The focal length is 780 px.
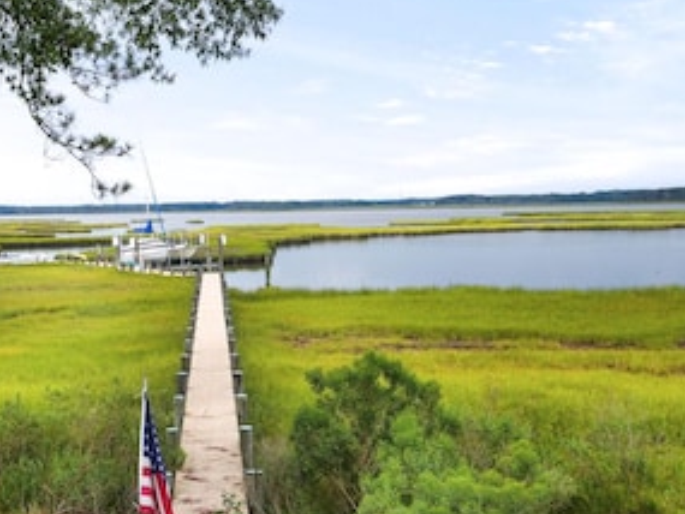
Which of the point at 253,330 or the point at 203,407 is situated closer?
the point at 203,407

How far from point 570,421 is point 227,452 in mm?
7233

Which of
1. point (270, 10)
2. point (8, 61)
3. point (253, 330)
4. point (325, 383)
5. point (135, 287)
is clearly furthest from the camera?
point (135, 287)

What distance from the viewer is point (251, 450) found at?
32.9 feet

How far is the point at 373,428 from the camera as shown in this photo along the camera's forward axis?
11461mm

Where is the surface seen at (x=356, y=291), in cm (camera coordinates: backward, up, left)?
(-3695, -156, -47)

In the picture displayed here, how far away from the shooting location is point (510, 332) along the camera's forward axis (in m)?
27.4

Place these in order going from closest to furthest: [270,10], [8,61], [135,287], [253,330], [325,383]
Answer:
[8,61], [270,10], [325,383], [253,330], [135,287]

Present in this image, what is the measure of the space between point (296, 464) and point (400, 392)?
1.95m

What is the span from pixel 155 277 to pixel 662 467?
3008cm

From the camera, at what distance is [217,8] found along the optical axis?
969 cm

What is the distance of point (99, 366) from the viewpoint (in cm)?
1805

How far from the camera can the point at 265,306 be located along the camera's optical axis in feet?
106

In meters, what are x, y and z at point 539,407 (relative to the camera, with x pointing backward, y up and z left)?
(-16.21, -2.87, -3.67)

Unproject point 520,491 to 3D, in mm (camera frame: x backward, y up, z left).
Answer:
(-8952, -2477, -1815)

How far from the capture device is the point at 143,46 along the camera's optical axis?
913cm

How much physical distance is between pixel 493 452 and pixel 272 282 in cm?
3592

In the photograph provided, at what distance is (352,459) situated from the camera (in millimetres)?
11126

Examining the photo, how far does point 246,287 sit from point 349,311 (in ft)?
42.9

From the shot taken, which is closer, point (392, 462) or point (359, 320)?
point (392, 462)

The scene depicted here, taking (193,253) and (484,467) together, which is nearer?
(484,467)

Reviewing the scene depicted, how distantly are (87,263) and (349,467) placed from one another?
42.2 metres

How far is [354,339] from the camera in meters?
26.0
